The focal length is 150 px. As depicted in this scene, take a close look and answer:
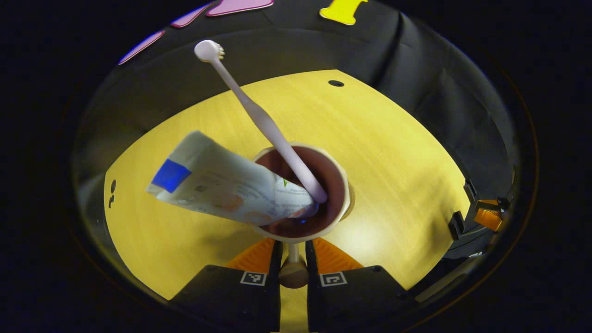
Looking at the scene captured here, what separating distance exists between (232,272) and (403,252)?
0.877 feet

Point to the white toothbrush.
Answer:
(259, 115)

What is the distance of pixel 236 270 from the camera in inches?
2.53

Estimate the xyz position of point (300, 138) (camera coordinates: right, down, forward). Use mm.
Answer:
(9, -67, 271)

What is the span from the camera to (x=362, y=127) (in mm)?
290

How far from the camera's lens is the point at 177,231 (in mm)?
176

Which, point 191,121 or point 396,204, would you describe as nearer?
point 396,204

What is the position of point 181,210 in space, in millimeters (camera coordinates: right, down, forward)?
(-201, 81, 197)

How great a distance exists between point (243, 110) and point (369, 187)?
326 mm

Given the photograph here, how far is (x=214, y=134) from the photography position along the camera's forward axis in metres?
0.28

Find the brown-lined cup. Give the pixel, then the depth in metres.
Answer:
(333, 185), 0.114 metres

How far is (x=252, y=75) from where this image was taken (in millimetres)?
324

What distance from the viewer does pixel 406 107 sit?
0.53 meters

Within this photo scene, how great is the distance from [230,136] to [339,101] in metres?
0.28

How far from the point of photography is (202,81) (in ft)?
0.84

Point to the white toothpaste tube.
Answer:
(218,185)

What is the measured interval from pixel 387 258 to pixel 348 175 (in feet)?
0.59

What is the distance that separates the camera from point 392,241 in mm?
179

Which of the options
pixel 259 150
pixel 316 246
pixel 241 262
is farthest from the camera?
pixel 259 150

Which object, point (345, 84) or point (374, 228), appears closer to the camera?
point (374, 228)
